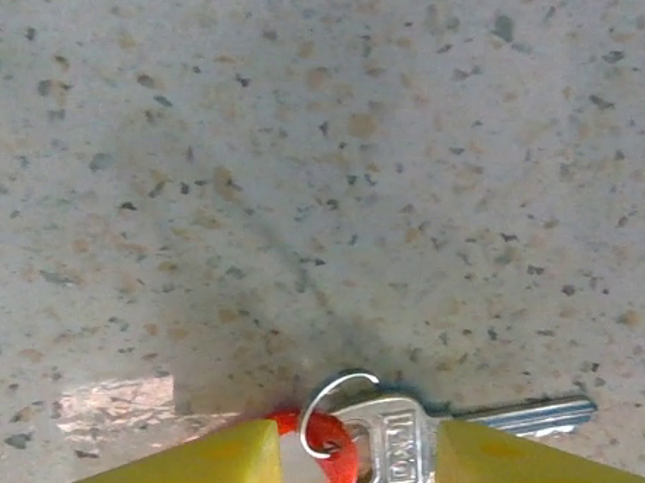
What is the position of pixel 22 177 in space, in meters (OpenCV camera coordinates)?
(-0.048, -0.010, 0.093)

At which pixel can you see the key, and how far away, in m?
(391, 442), 0.109 m

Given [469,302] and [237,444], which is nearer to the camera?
[237,444]

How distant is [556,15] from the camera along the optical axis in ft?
0.289

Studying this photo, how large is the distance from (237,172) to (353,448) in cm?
5.6

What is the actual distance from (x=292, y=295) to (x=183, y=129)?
33mm

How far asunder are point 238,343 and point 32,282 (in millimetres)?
36

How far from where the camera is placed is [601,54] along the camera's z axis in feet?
0.295

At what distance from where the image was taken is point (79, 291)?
98 millimetres

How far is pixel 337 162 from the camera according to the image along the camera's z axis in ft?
0.307

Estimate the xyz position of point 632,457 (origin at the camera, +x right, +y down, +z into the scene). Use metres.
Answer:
(0.063, 0.044, 0.112)

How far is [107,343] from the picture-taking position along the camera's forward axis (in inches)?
3.98

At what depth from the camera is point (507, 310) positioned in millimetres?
102

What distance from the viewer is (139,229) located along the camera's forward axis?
9.6 cm

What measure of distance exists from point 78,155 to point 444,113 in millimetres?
59

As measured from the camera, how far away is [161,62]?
0.290 ft

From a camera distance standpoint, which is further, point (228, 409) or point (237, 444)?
point (228, 409)

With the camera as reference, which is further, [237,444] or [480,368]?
[480,368]
